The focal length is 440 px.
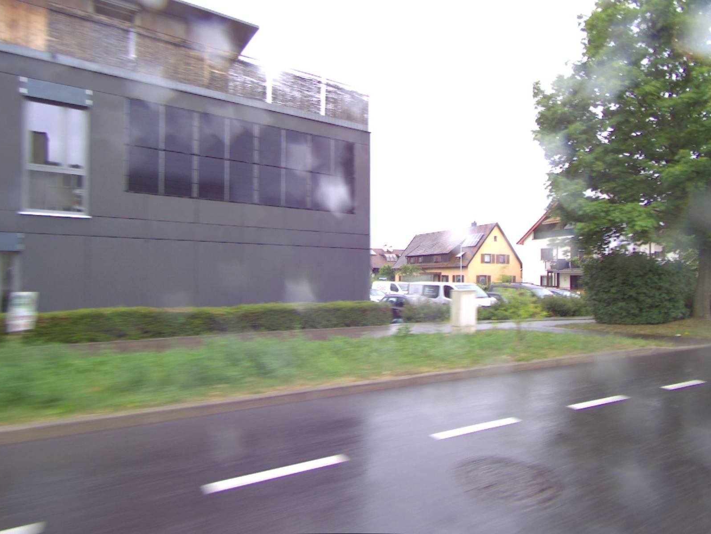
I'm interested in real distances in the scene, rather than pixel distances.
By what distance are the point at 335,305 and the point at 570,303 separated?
1221cm

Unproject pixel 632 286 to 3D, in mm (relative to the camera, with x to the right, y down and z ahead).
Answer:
(8161, 549, 12973)

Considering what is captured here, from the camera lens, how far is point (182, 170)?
468 inches

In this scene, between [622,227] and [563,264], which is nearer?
[622,227]

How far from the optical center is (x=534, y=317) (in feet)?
26.8

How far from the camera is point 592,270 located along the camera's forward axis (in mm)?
13784

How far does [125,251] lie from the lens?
11.1 metres

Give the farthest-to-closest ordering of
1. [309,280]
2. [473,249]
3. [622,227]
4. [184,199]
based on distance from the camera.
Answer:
[473,249]
[309,280]
[184,199]
[622,227]

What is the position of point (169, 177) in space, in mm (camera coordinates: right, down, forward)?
(-5037, -2314, 11774)

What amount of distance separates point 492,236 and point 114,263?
5043 centimetres

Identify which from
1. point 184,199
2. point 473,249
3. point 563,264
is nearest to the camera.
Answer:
point 184,199

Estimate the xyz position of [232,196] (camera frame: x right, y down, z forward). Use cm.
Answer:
(-358, -195, 1266)

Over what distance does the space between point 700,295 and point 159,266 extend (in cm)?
1542

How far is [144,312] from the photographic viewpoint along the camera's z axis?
33.4 feet

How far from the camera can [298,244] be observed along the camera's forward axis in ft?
45.1

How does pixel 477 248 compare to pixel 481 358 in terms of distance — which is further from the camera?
pixel 477 248

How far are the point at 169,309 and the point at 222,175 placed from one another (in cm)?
406

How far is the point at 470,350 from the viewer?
7.40 meters

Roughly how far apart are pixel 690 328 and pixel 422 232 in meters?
57.9

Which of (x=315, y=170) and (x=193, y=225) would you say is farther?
(x=315, y=170)

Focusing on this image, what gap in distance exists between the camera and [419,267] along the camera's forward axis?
63.1 metres

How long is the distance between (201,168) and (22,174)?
4.04 metres

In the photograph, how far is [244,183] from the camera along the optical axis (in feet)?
42.4
